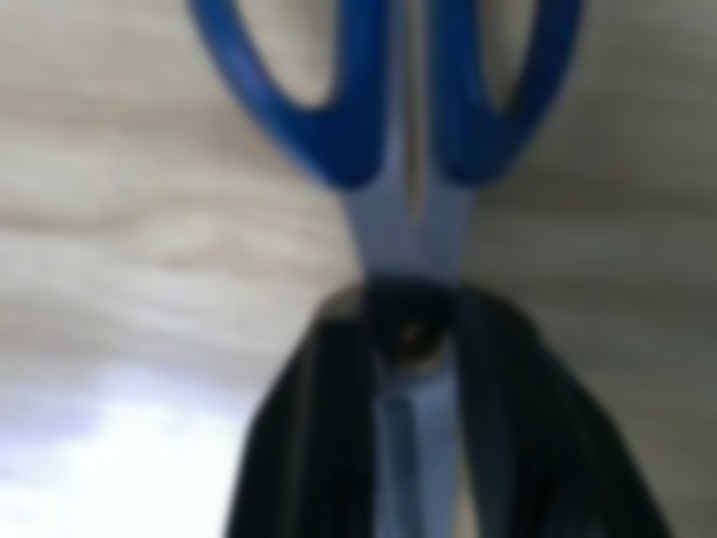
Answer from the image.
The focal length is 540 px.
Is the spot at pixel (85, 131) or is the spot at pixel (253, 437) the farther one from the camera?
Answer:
the spot at pixel (85, 131)
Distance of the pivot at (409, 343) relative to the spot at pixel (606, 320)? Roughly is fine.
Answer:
Best guess: 0.05 m.
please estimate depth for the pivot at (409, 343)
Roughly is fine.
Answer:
Looks like 0.10 m.
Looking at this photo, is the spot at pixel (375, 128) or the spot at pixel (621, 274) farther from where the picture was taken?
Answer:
The spot at pixel (621, 274) lies farther out.
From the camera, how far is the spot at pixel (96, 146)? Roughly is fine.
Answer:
0.11 m, roughly.
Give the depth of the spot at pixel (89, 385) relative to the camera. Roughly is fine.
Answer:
The depth is 0.12 m.
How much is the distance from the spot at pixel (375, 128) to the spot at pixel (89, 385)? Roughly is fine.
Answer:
My estimate is 0.08 m.
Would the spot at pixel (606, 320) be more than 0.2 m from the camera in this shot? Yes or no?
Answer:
No.
